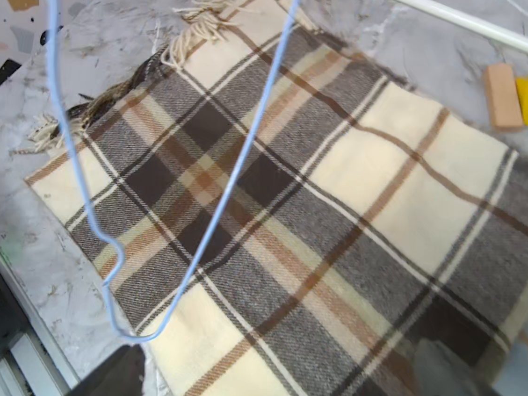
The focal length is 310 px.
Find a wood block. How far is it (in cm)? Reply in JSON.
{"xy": [502, 101], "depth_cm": 32.5}
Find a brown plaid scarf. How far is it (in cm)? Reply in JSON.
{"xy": [394, 234], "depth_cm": 28.1}
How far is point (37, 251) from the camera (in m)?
0.383
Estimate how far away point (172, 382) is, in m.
0.273
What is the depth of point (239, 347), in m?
0.267
